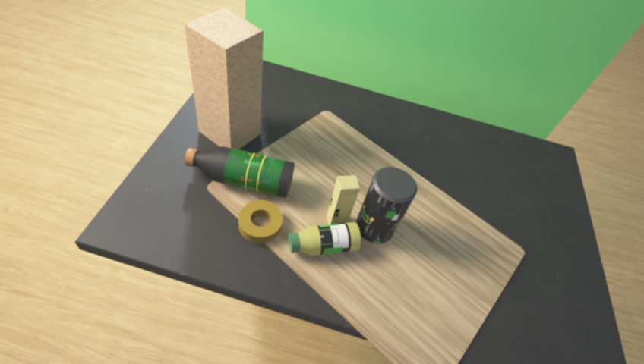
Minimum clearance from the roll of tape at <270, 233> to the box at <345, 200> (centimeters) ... 8 centimetres
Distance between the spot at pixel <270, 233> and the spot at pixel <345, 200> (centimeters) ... 13 centimetres
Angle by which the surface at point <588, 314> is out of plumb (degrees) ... 90 degrees
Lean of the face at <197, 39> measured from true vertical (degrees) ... 0 degrees
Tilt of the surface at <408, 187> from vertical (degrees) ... 90 degrees
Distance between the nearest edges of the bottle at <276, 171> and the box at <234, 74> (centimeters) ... 2 centimetres
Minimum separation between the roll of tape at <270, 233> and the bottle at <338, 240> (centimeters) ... 2 centimetres
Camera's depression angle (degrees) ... 50 degrees
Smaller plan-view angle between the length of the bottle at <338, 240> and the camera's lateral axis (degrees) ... 12 degrees
